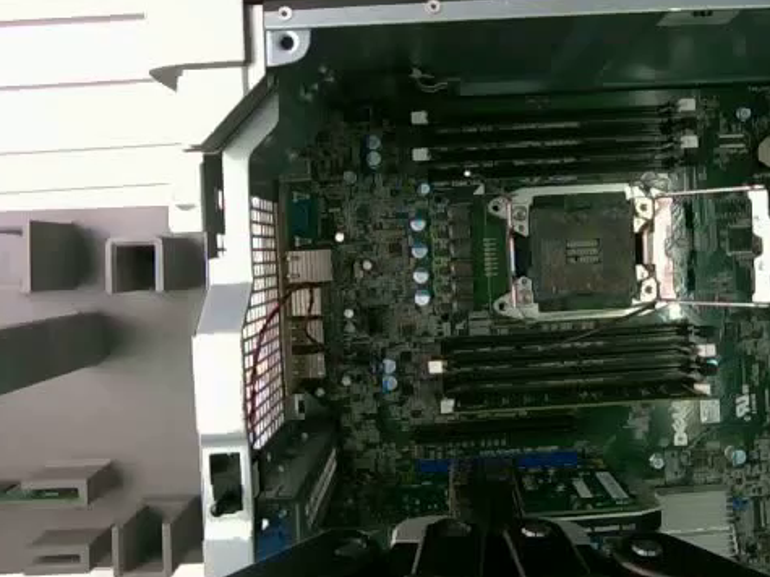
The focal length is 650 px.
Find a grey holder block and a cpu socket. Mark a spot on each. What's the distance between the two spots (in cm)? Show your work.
Grey holder block: pixel (161, 532), depth ≈ 35.7 cm
Cpu socket: pixel (597, 250), depth ≈ 36.3 cm
Offset in the image plane ≈ 29.1 cm
Depth offset = 36.3 − 35.7 = 0.6 cm
Straight-line distance = √(offset in the image plane² + depth offset²) = √(29.1² + 0.6²) = 29.1 cm
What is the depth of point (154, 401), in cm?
37.0
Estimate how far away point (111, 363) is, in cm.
37.0
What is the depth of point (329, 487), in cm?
32.4
